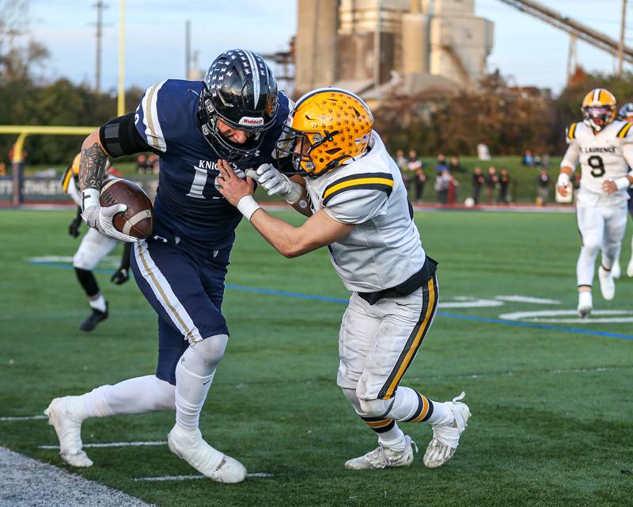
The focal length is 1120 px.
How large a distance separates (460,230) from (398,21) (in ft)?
138

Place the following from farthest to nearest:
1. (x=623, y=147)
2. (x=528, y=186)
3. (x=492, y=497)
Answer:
(x=528, y=186) → (x=623, y=147) → (x=492, y=497)

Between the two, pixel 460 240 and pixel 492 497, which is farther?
pixel 460 240

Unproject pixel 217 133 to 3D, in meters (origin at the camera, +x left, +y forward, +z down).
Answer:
(0.39, 4.35, -0.47)

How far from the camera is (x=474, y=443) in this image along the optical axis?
511 centimetres

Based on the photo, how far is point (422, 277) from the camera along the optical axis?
4.54 metres

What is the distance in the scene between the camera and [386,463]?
15.4ft

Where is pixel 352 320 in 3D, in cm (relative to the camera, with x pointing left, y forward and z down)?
(-15, 464, 28)

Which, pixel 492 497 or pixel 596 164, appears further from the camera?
pixel 596 164

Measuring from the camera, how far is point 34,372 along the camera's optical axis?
22.6 ft

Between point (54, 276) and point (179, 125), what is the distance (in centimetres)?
872

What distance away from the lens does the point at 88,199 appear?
4.68 meters

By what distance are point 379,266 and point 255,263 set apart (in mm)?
10418

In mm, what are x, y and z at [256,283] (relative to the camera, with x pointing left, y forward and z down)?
(660, 12328, 328)

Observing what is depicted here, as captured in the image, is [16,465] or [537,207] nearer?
[16,465]

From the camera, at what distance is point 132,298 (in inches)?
431

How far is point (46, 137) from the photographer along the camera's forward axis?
5009 cm

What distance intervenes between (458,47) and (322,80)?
8032 millimetres

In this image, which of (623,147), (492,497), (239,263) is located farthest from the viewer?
(239,263)

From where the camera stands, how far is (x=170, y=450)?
15.7ft

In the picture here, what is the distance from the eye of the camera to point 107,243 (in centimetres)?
896

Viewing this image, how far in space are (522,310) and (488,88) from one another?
45201mm

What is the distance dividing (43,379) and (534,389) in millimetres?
2901
